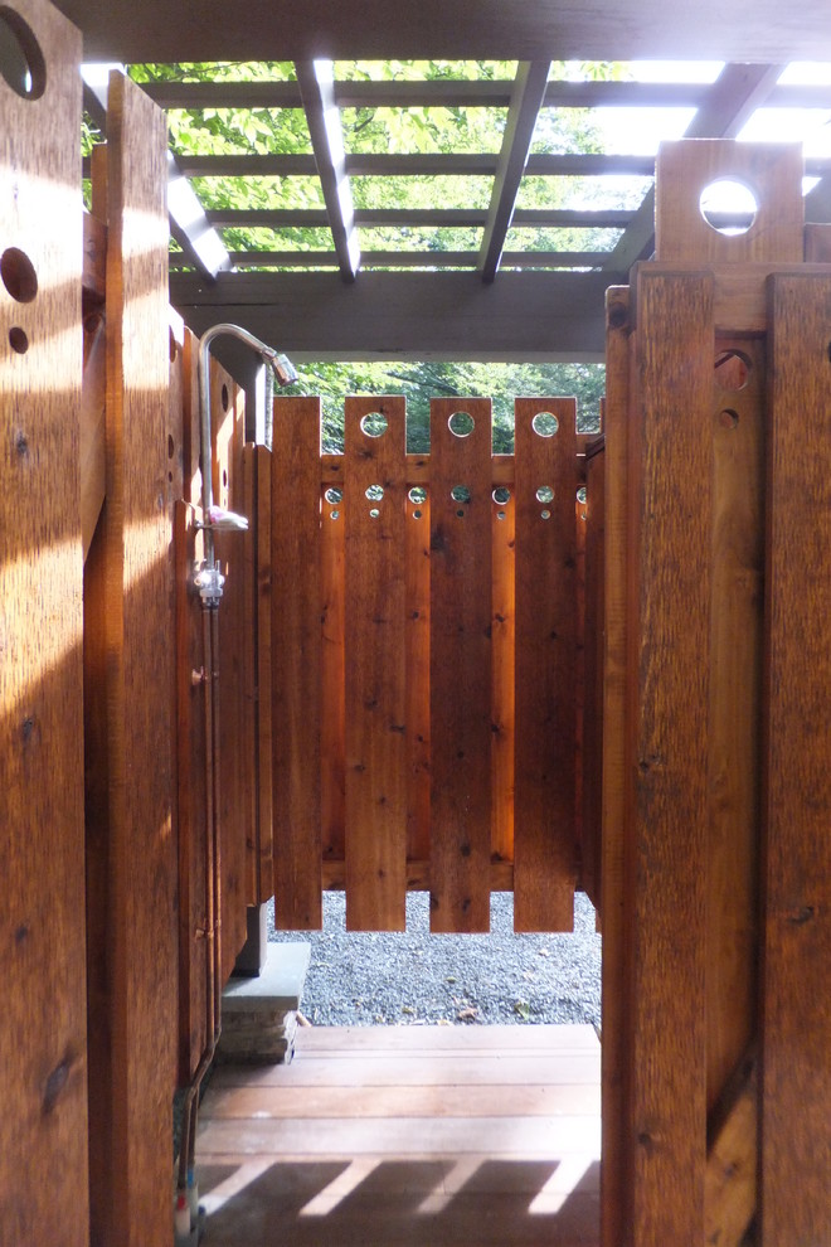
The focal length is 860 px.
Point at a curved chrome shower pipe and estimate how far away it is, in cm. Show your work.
Pixel: (229, 519)
Edge pixels: (204, 602), (242, 328)
Size in pixels = √((242 - 204)² + (602 - 328)²) = 277 px
Physical size ≈ 60.6 cm
Distance from the camera = focal length · physical size / size in pixels = 860 · 60.6 / 277 = 188.1 cm
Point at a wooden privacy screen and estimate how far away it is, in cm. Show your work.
Pixel: (423, 665)
Edge pixels: (431, 404), (435, 930)
Size in pixels = √((435 - 431)² + (930 - 404)²) = 526 px
Physical size ≈ 143.9 cm
Distance from the camera = focal length · physical size / size in pixels = 860 · 143.9 / 526 = 235.3 cm
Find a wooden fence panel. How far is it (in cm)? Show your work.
Pixel: (374, 663)
Edge pixels: (374, 398), (378, 927)
Size in pixels = √((378 - 374)² + (927 - 398)²) = 529 px
Physical size ≈ 144.3 cm
Distance from the camera = focal length · physical size / size in pixels = 860 · 144.3 / 529 = 234.6 cm
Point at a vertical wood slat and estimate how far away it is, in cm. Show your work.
Pixel: (672, 755)
Edge pixels: (665, 1238), (672, 279)
Size in pixels = √((672 - 665)² + (1238 - 279)²) = 959 px
Physical size ≈ 167.6 cm
Distance from the camera = focal length · physical size / size in pixels = 860 · 167.6 / 959 = 150.3 cm
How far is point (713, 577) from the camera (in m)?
1.54
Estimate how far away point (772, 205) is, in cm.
152.6
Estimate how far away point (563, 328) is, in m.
2.72
